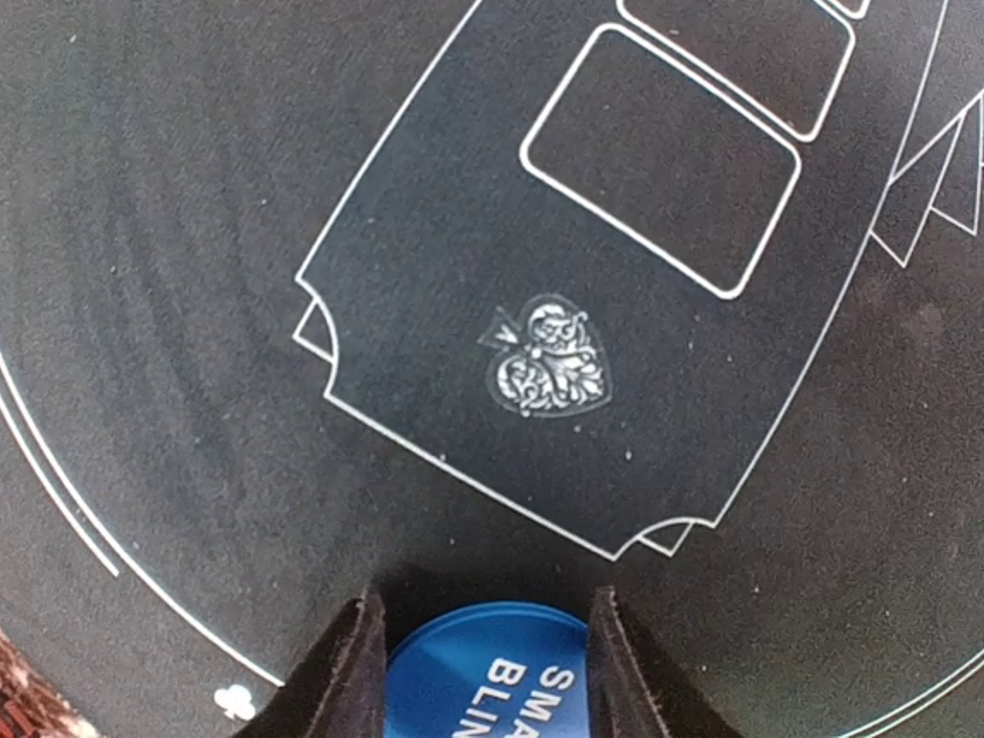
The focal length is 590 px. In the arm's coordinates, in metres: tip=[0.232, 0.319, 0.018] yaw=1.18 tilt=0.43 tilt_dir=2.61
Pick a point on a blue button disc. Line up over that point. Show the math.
Blue button disc: pixel (494, 670)
Spot straight below the gripper: (487, 625)
Offset right in the picture ≈ 0.001 m
Offset up in the picture ≈ -0.008 m
Picture right, in the arm's axes = (cos(yaw), sin(yaw)) = (cos(1.18), sin(1.18)) = (0.381, 0.925)
Picture up, in the arm's axes = (-sin(yaw), cos(yaw)) = (-0.925, 0.381)
Move = offset right × picture right + offset up × picture up = 0.001 × (0.381, 0.925) + (-0.008) × (-0.925, 0.381) = (0.008, -0.002) m
Goal = tip + move = (0.232, 0.319) + (0.008, -0.002) = (0.240, 0.317) m
Length of the move = √(0.008² + (-0.002)²) = 0.008 m
Lined up to begin with (within 0.02 m)? 0.008 < 0.02, so yes
